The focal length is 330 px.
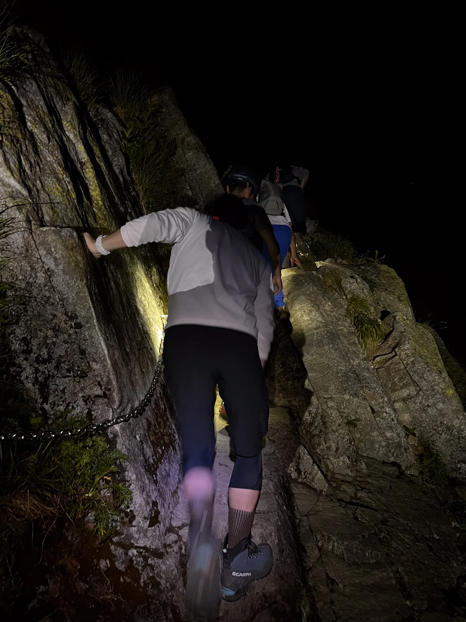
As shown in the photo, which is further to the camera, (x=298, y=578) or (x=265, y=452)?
(x=265, y=452)

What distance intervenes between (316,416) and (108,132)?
4.21 metres

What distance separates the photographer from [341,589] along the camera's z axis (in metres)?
2.36

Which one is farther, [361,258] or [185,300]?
[361,258]

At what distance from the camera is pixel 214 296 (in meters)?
1.92

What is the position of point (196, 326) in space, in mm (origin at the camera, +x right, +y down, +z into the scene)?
(-207, 88, 1872)

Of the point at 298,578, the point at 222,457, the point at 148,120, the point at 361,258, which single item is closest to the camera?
the point at 298,578

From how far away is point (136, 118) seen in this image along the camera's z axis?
4.63 m

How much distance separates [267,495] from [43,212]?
2668mm

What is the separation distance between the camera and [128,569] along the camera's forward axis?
168 cm

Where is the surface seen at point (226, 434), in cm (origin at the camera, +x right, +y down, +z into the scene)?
(-7, 128, 341)

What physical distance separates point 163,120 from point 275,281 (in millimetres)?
4136

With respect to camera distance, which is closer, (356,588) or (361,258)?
(356,588)

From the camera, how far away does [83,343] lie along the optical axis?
193 cm

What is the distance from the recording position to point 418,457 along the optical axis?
15.6 ft

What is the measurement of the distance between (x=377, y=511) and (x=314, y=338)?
7.85 feet

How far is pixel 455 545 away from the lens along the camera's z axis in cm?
322

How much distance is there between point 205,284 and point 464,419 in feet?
16.5

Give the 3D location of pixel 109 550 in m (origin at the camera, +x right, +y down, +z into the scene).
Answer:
(-0.63, 1.22, 1.67)

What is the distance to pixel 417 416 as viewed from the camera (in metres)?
5.06

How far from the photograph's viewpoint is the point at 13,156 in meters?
1.95

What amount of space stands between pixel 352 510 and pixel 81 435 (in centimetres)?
276

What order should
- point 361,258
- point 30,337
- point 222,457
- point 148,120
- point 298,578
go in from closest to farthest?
point 30,337
point 298,578
point 222,457
point 148,120
point 361,258
